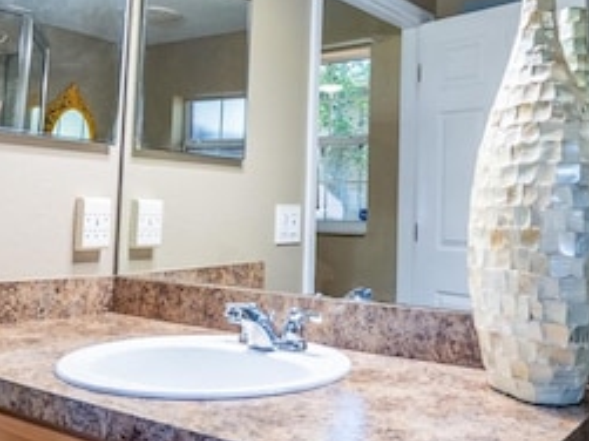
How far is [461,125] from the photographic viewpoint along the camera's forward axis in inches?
46.6

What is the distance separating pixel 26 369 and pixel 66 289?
20.0 inches

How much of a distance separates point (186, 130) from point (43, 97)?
12.8 inches

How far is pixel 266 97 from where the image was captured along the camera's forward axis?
5.01ft

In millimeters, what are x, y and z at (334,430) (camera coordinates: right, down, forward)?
(50, 240, 808)

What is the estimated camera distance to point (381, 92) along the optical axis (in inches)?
51.3

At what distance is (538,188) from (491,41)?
0.40 metres

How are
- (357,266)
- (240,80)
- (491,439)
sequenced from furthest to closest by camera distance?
(240,80) > (357,266) > (491,439)

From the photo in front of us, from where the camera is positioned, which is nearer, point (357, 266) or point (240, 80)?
point (357, 266)

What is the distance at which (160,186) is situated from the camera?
5.43 feet

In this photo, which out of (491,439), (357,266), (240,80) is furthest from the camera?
(240,80)

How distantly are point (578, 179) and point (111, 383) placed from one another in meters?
0.69

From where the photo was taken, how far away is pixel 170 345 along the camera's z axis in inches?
50.6

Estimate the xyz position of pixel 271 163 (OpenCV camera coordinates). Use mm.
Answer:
(-48, -136, 1510)

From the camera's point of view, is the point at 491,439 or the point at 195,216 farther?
the point at 195,216

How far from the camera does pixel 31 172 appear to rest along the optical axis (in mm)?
1495

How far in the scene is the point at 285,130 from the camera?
148cm

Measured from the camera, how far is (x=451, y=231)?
3.89 ft

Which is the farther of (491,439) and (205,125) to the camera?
(205,125)

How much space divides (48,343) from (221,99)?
66 centimetres

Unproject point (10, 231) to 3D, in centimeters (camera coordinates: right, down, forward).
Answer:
(-59, 1, 147)

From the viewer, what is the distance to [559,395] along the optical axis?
0.88 m

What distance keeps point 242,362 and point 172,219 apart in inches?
21.1
